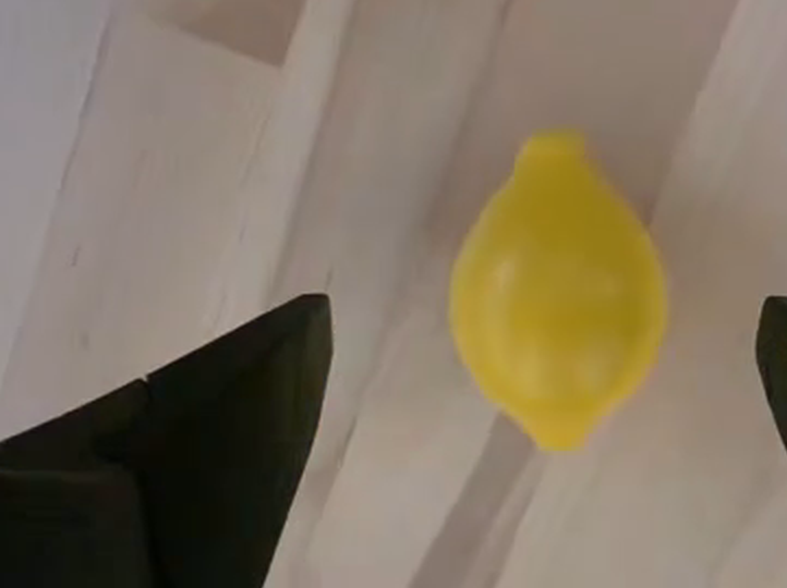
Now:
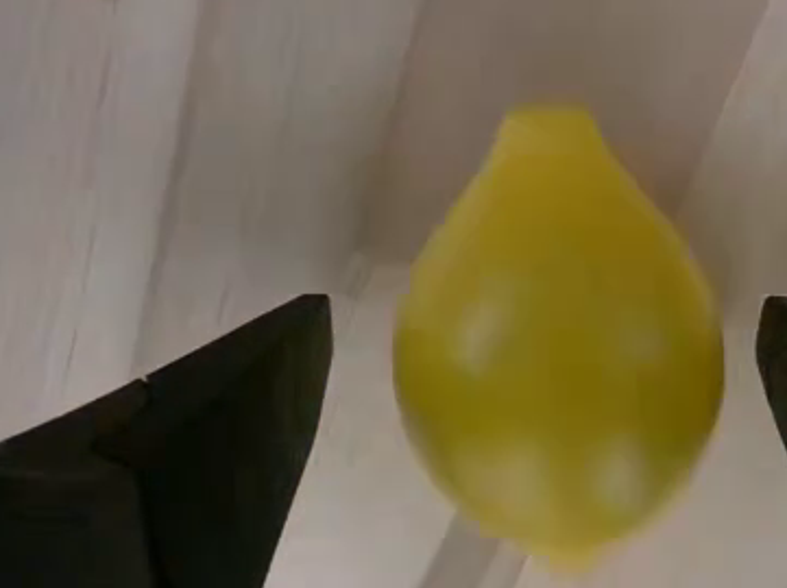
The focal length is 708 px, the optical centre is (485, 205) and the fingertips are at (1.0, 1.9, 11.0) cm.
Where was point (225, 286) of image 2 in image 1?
[332, 263]
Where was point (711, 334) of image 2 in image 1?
[660, 281]
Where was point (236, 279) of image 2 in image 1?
[341, 257]
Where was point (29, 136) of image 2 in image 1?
[211, 160]
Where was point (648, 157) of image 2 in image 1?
[629, 177]
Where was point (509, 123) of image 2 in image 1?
[531, 141]
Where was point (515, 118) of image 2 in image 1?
[535, 138]
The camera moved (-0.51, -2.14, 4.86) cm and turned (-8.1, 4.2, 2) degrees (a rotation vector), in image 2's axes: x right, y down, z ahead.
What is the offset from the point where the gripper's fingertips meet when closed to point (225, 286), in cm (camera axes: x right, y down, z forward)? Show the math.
In image 1: (332, 263)
Lens distortion: small
Without the rotation = (332, 263) rotated by (8.1, -4.2, -2) degrees = (277, 169)
Disparity in y = 169 - 286 = -117 px
Pixels from centre = 169 - 205 = -36 px
Depth = (focal length * move down - pixels from centre * move ahead) / disparity = (708 * (-2.14) - (-36) * 4.86) / (-117) = (-1515.12 - (-174.96)) / (-117) = -1340.16 / (-117) = 11.5 cm
Right of the camera = (x - centre x) * depth / focal length = (225 - 485) * 11.5 / 708 = -4.2 cm
Down from the camera = (y - centre y) * depth / focal length = (286 - 205) * 11.5 / 708 = 1.3 cm
From the fingertips = (right, down, depth) - fingertips = (-4.2, 1.3, 11.5) - (1.0, 1.9, 11.0) = (-5.2, -0.6, 0.5) cm
Between the fingers? no
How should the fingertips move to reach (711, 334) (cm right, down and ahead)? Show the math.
In image 1: (660, 281)
Lens distortion: small
Without the rotation = (660, 281) rotated by (8.1, -4.2, -2) degrees = (606, 175)
Disparity in y = 175 - 334 = -159 px
Pixels from centre = 175 - 205 = -30 px
Depth = (focal length * move down - pixels from centre * move ahead) / disparity = (708 * (-2.14) - (-30) * 4.86) / (-159) = (-1515.12 - (-145.8)) / (-159) = -1369.32 / (-159) = 8.6 cm
Right of the camera = (x - centre x) * depth / focal length = (711 - 485) * 8.6 / 708 = 2.7 cm
Down from the camera = (y - centre y) * depth / focal length = (334 - 205) * 8.6 / 708 = 1.6 cm
From the fingertips = (right, down, depth) - fingertips = (2.7, 1.6, 8.6) - (1.0, 1.9, 11.0) = (1.7, -0.3, -2.4) cm
Between the fingers? maybe
